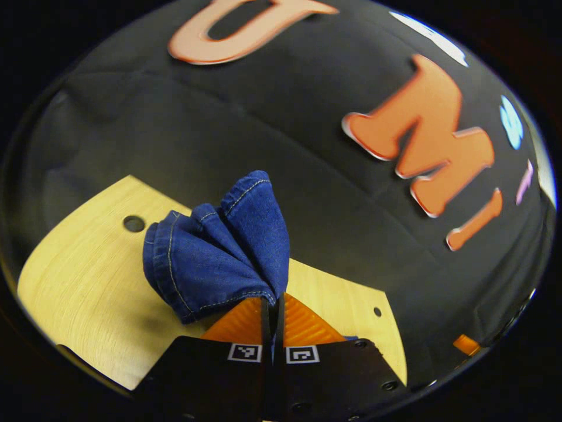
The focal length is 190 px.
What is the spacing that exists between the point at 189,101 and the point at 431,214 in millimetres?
636

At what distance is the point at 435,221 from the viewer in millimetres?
404

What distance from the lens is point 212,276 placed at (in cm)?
12.0

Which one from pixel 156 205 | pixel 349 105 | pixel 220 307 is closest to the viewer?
pixel 220 307

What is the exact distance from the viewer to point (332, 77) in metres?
0.232

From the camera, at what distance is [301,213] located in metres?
0.425

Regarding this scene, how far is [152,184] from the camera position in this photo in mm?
391

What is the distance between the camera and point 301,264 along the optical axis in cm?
52.6

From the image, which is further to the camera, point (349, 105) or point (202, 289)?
point (349, 105)

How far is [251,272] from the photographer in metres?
0.127

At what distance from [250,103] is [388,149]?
27.4cm

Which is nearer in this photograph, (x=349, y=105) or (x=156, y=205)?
(x=349, y=105)

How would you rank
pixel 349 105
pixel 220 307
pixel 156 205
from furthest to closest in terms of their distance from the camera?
pixel 156 205 → pixel 349 105 → pixel 220 307

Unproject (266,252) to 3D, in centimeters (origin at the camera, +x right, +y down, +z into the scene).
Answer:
(-1.0, 3.4, 12.9)

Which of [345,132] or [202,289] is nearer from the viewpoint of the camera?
[202,289]

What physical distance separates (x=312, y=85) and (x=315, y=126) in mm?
87

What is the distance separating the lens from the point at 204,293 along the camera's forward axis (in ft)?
0.378

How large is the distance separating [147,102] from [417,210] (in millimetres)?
682

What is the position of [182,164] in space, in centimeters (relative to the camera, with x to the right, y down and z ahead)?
(-21.0, -11.5, 35.3)

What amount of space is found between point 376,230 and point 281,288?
0.391m

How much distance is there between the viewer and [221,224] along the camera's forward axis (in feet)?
0.430

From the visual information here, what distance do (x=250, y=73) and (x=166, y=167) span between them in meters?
0.287

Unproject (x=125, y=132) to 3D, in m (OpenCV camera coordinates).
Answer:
(-0.360, -0.212, 0.286)
